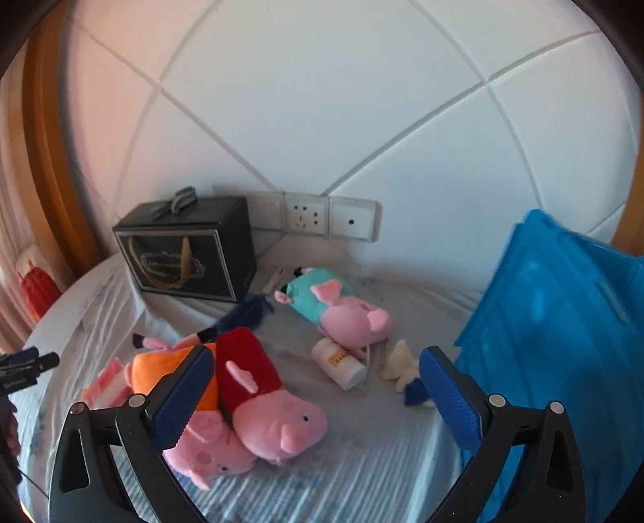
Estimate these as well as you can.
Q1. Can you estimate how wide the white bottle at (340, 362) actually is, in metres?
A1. 0.043

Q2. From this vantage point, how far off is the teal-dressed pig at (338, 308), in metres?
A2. 0.346

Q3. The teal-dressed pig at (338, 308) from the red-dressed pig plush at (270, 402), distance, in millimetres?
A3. 161

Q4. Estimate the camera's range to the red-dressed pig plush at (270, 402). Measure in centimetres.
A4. 24.2

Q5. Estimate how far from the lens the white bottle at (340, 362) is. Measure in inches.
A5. 12.6

